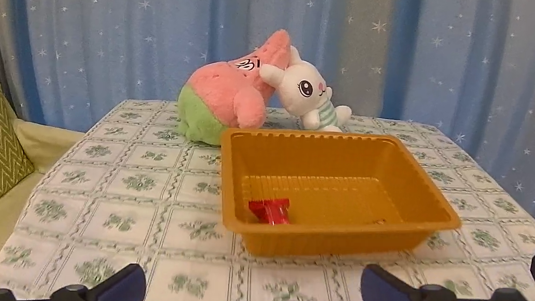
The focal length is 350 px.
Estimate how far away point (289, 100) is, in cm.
57.3
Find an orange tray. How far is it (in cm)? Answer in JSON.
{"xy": [427, 187], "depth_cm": 40.8}
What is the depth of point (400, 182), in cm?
46.5
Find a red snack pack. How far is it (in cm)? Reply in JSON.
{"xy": [271, 210], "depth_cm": 39.6}
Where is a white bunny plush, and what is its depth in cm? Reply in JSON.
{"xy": [308, 94], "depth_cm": 57.4}
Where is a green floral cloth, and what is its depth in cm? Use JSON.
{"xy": [152, 215], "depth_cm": 41.8}
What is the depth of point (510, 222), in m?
0.452
